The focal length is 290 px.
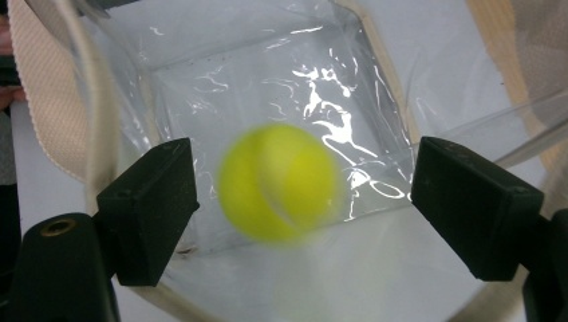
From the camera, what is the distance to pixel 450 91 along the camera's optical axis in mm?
285

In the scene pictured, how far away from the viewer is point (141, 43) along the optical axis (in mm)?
314

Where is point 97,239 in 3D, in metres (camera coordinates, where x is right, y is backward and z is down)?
(-0.040, -0.062, 0.017)

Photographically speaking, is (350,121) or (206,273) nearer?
(206,273)

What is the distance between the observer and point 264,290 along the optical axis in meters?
0.259

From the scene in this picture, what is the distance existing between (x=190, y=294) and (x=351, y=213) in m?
0.163

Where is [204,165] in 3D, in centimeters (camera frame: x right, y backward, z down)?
(-7.7, -28.3, 0.5)

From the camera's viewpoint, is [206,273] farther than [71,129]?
Yes

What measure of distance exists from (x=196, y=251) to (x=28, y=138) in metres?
0.214

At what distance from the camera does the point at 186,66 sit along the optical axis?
30.6 centimetres

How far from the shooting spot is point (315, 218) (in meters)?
0.269

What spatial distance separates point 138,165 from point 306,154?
208mm

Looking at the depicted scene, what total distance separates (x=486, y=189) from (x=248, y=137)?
0.233 m

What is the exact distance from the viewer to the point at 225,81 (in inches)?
11.82

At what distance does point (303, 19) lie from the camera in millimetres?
311

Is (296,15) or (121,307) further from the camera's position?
(296,15)

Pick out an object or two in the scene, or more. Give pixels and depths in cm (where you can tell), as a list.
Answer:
- yellow-green ball (280, 183): 27.7 cm
- clear bag (201, 74)

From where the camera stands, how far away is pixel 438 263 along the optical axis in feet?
0.845
